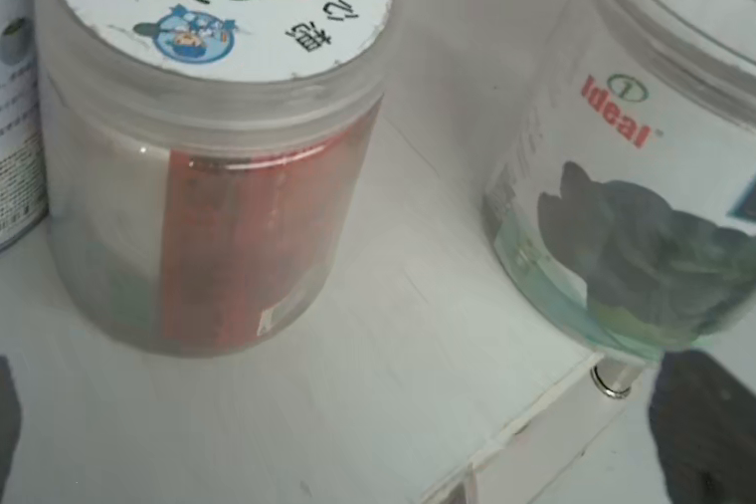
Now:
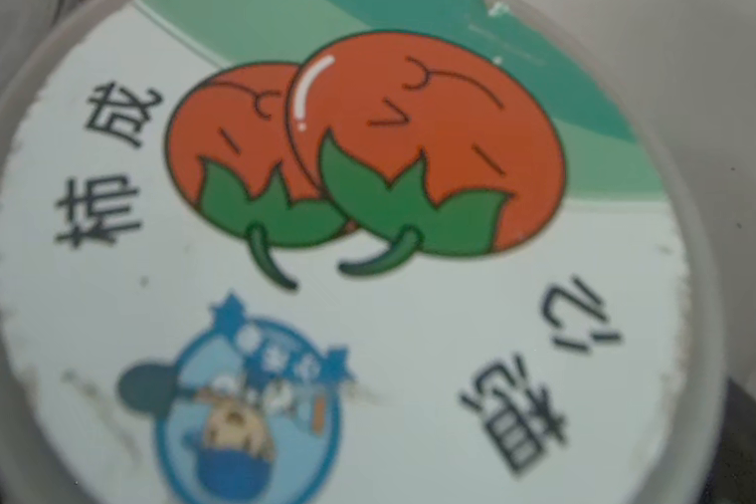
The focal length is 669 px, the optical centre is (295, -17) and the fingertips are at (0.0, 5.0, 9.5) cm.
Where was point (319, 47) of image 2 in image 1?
out of view
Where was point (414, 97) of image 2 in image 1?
out of view
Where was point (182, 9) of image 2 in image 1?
out of view
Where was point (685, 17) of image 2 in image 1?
out of view
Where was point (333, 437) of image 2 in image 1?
[230, 42]
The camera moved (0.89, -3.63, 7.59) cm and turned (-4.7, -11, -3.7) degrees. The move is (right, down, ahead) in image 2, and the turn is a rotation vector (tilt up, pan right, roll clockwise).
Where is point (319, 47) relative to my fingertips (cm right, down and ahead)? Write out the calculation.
In image 1: out of view, so can't triangulate
Estimated depth ≈ 8.1 cm
Right of the camera = (x − centre x) × depth / focal length = (319 − 295) × 8.1 / 669 = 0.3 cm
Down from the camera = (y − centre y) × depth / focal length = (47 − (-17)) × 8.1 / 669 = 0.8 cm
Offset = (right, down, depth) − fingertips = (0.3, 0.8, 8.1) − (0.0, 5.0, 9.5) = (0.3, -4.2, -1.4) cm
If I closed now, would that point be between the fingertips? no
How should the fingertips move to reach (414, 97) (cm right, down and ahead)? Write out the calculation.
In image 1: out of view, so can't triangulate
Estimated depth ≈ 7.8 cm
Right of the camera = (x − centre x) × depth / focal length = (414 − 295) × 7.8 / 669 = 1.4 cm
Down from the camera = (y − centre y) × depth / focal length = (97 − (-17)) × 7.8 / 669 = 1.3 cm
Offset = (right, down, depth) − fingertips = (1.4, 1.3, 7.8) − (0.0, 5.0, 9.5) = (1.4, -3.7, -1.7) cm
If I closed now, would that point be between the fingertips? no
